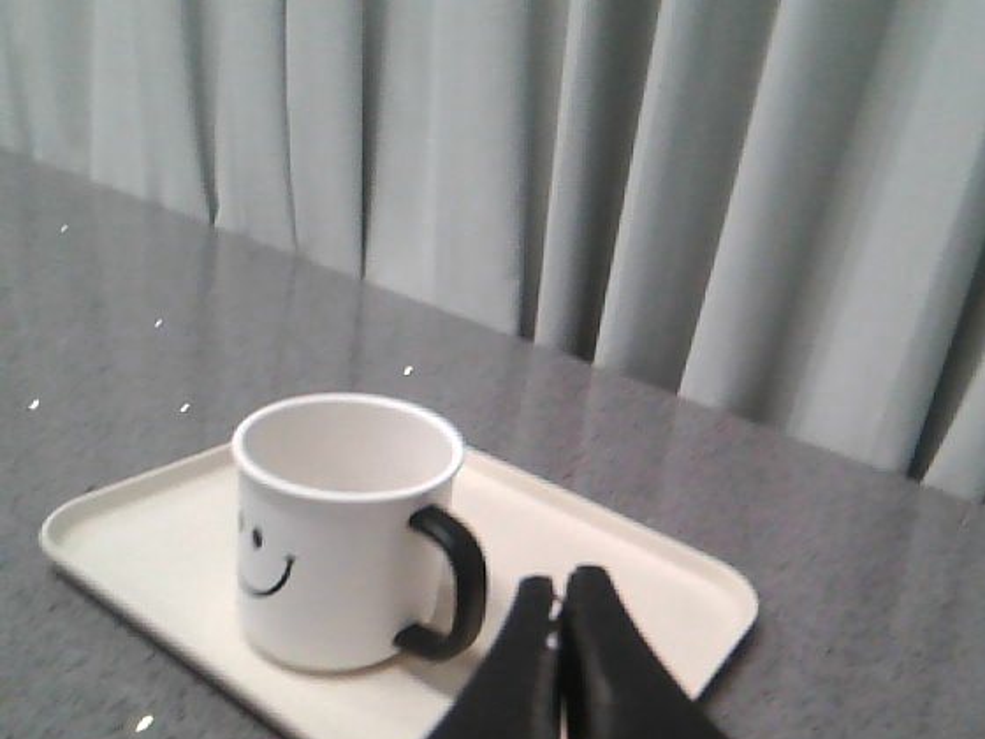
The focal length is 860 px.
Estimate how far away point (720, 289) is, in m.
0.67
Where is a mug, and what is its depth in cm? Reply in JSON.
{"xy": [349, 530], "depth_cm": 32.5}
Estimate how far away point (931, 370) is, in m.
0.61
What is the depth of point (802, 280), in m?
0.67
